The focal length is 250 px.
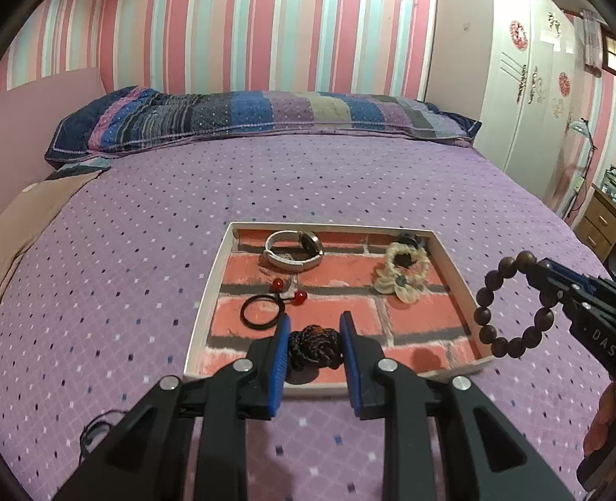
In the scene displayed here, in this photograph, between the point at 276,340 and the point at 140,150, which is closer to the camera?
the point at 276,340

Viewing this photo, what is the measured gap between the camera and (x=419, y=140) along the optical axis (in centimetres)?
103.9

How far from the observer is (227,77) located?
119.0cm

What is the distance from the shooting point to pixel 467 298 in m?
0.277

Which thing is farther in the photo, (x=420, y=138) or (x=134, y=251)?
(x=420, y=138)

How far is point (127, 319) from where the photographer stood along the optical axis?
248mm

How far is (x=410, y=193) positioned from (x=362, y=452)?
1.798 ft

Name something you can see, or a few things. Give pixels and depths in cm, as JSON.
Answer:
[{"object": "white tray", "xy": [204, 311], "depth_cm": 24.7}, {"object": "bedspread", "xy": [132, 251], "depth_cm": 34.7}, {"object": "dark braided knot", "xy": [313, 347], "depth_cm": 10.8}]

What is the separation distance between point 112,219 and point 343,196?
509mm

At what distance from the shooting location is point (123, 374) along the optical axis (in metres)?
0.191

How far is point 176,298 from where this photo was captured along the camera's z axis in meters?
0.286

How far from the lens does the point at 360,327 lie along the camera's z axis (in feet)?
0.898

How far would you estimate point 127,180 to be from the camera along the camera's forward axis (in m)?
0.560

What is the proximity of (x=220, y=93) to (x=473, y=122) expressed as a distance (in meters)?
1.514

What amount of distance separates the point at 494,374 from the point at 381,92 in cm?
175.7

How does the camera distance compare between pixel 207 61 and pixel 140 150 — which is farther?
pixel 207 61

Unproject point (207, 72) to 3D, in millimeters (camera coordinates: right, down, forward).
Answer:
(-622, -1088, 1133)

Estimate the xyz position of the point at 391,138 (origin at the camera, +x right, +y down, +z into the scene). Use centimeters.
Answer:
(37.4, -50.4, 98.7)
